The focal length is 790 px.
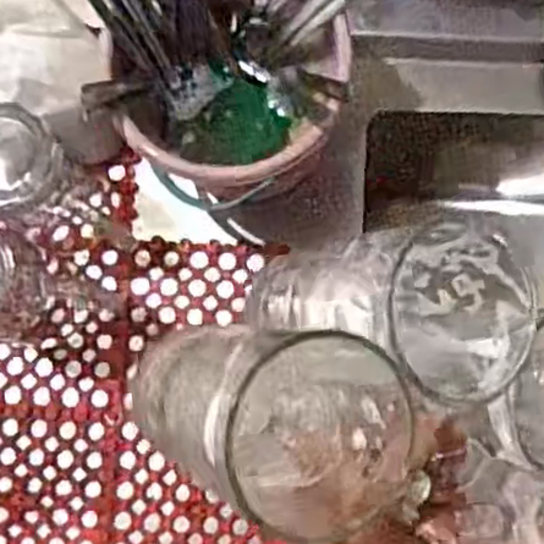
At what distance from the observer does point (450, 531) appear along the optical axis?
0.385 m

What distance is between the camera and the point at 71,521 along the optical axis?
65.2 centimetres

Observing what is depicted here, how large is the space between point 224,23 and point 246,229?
0.169 metres

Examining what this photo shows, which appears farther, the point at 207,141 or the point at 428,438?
the point at 207,141

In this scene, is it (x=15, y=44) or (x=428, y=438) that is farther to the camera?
(x=15, y=44)

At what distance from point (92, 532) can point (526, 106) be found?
51.8 centimetres

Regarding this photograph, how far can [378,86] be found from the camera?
0.692 metres

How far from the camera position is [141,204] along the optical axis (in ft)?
2.280

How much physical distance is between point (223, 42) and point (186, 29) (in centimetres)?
2.7

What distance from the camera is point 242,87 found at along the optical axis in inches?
23.91

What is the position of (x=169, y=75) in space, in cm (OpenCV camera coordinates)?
(-7.4, -14.4, 59.8)

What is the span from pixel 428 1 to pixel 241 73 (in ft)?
0.686

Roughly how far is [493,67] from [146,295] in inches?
14.15

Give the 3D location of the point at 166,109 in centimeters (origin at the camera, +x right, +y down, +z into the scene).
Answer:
(-7.7, -12.0, 60.5)

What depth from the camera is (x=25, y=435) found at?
0.671 meters

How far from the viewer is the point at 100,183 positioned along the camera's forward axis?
0.697m

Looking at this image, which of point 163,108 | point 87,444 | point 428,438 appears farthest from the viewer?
point 87,444

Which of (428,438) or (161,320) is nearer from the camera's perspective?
(428,438)

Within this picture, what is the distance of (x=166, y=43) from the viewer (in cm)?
59.0

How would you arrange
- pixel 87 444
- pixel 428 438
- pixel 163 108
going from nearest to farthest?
pixel 428 438
pixel 163 108
pixel 87 444

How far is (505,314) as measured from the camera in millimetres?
375

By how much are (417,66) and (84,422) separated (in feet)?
1.370

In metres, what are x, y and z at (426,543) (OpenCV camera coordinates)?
(0.078, 0.138, 0.387)
